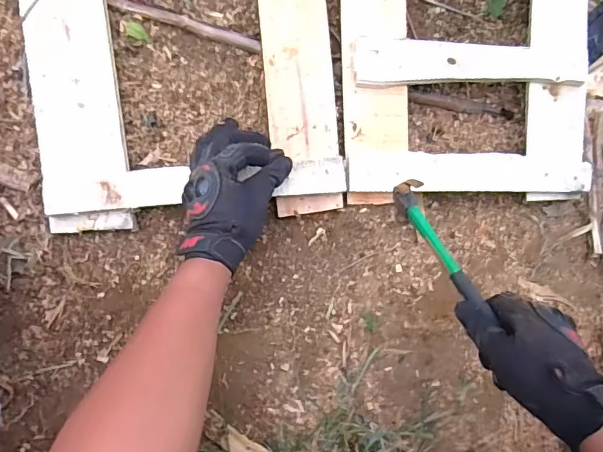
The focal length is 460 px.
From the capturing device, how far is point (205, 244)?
0.48 metres

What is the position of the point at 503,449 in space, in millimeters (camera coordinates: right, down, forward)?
(263, 291, 553)

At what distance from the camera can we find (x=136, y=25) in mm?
631

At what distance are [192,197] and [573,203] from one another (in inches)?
21.88

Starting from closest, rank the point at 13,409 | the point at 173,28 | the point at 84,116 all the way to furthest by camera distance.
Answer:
1. the point at 13,409
2. the point at 84,116
3. the point at 173,28

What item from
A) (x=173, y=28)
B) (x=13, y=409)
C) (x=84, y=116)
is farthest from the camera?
(x=173, y=28)

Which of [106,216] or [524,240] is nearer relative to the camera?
[106,216]

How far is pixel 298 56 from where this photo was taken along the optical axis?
61.3 centimetres

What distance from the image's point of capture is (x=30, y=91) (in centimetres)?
59.0

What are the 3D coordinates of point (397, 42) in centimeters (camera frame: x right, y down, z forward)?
(13.2, -24.3, 60.8)

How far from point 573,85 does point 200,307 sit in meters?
0.59

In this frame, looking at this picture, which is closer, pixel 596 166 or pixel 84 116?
pixel 84 116

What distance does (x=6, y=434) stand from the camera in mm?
516

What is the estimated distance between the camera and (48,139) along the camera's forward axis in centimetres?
58.1

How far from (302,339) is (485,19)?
0.55 meters

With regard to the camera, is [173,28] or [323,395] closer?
[323,395]

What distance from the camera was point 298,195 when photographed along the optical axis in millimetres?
591

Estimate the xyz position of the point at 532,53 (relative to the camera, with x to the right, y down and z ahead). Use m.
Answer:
(0.328, -0.242, 0.619)

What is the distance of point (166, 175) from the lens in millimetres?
596

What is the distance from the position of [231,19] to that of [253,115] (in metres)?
0.13

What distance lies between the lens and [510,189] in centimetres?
61.0

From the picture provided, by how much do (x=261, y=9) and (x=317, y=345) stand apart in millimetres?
435

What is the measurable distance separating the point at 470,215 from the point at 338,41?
1.016 feet
